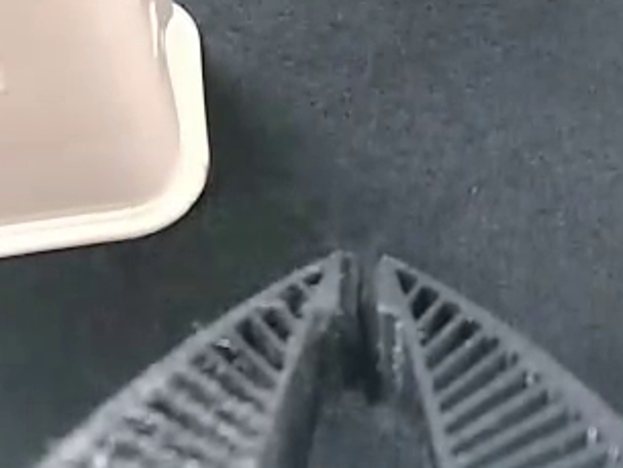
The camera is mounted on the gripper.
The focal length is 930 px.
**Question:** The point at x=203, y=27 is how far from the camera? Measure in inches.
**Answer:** It's 9.6 in away.

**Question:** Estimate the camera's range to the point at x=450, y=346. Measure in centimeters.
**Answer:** It's roughly 11.8 cm from the lens.

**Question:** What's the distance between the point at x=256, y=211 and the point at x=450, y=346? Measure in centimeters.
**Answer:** About 10.3 cm.

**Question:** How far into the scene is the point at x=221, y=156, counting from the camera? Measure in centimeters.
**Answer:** Around 22.3 cm.

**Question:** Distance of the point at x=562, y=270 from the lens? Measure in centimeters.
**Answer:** 20.1 cm or so.

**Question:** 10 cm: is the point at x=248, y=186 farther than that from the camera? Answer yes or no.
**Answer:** yes

